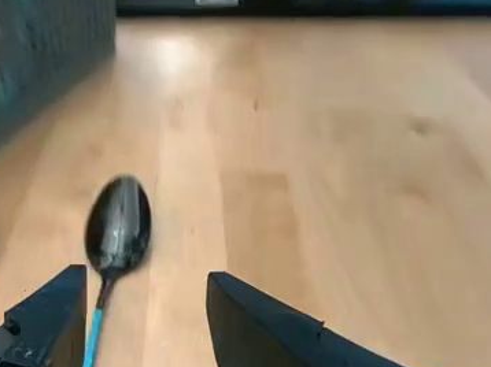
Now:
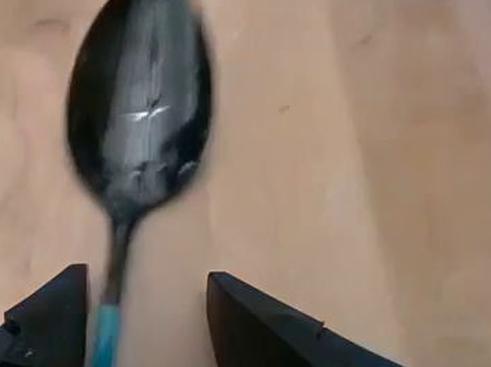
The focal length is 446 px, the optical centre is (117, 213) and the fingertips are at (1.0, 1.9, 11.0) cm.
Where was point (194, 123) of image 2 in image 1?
[138, 236]
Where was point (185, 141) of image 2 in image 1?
[134, 244]
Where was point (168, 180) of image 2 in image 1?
[126, 260]
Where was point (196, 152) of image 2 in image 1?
[141, 249]
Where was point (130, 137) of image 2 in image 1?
[111, 242]
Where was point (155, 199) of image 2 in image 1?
[121, 269]
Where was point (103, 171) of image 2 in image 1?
[98, 256]
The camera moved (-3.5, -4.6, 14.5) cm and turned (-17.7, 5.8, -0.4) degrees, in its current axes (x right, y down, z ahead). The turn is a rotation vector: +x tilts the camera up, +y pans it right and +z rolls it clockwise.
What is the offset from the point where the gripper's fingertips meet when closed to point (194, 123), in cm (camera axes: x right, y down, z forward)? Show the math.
Same point in image 1: (138, 236)
Lens distortion: small
With the camera's turn undone = (138, 236) rotated by (17.7, -5.8, 0.4) degrees = (93, 95)
Parallax in x = 93 - 194 = -101 px
Pixels from centre = 93 - 117 = -24 px
Depth = (focal length * move right - pixels from centre * move ahead) / parallax = (446 * (-3.5) - (-24) * 14.5) / (-101) = (-1561 - (-348)) / (-101) = -1213 / (-101) = 12.0 cm
Right of the camera = (x - centre x) * depth / focal length = (194 - 117) * 12.0 / 446 = 2.1 cm
Down from the camera = (y - centre y) * depth / focal length = (123 - 213) * 12.0 / 446 = -2.4 cm
Offset = (right, down, depth) - fingertips = (2.1, -2.4, 12.0) - (1.0, 1.9, 11.0) = (1.1, -4.3, 1.0) cm
If I closed now, would that point be between the fingertips? no
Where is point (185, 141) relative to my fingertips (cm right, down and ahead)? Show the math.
Same point in image 1: (134, 244)
Lens distortion: small
With the camera's turn undone = (134, 244) rotated by (17.7, -5.8, 0.4) degrees = (89, 104)
Parallax in x = 89 - 185 = -96 px
Pixels from centre = 89 - 117 = -28 px
Depth = (focal length * move right - pixels from centre * move ahead) / parallax = (446 * (-3.5) - (-28) * 14.5) / (-96) = (-1561 - (-406)) / (-96) = -1155 / (-96) = 12.0 cm
Right of the camera = (x - centre x) * depth / focal length = (185 - 117) * 12.0 / 446 = 1.8 cm
Down from the camera = (y - centre y) * depth / focal length = (141 - 213) * 12.0 / 446 = -1.9 cm
Offset = (right, down, depth) - fingertips = (1.8, -1.9, 12.0) - (1.0, 1.9, 11.0) = (0.8, -3.8, 1.0) cm
If I closed now, would that point be between the fingertips? no
